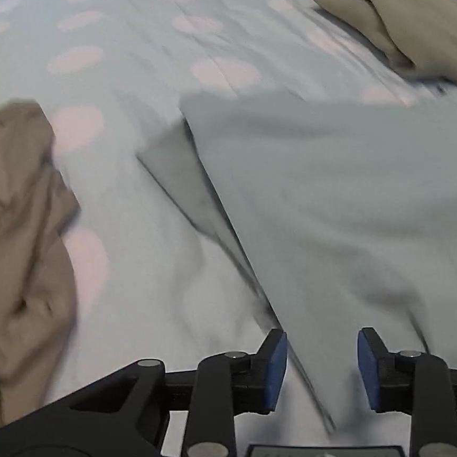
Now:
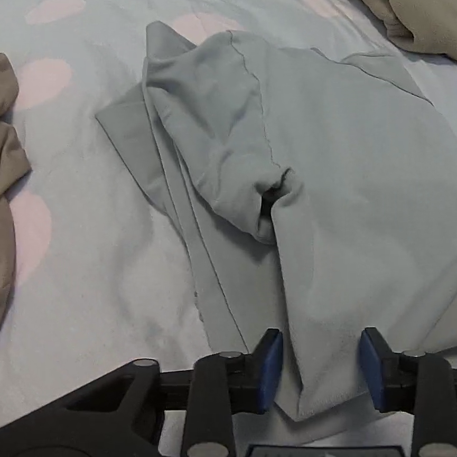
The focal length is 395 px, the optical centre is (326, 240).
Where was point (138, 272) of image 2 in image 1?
[196, 293]
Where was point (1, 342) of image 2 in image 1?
[68, 365]
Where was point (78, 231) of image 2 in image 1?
[134, 261]
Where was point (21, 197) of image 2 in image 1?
[74, 233]
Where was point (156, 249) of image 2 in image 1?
[209, 272]
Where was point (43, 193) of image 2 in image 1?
[94, 228]
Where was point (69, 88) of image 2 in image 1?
[104, 132]
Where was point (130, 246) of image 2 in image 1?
[185, 271]
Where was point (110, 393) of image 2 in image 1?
on the gripper
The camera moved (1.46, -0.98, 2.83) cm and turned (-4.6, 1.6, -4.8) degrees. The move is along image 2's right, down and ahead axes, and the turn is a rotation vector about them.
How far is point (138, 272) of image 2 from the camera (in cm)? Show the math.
Same point in image 1: (196, 293)
Lens distortion: too large to triangulate
Depth by eye ≈ 18.7 cm
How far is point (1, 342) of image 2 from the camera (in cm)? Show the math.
Same point in image 1: (68, 365)
Lens distortion: too large to triangulate
Depth by eye ≈ 14.1 cm
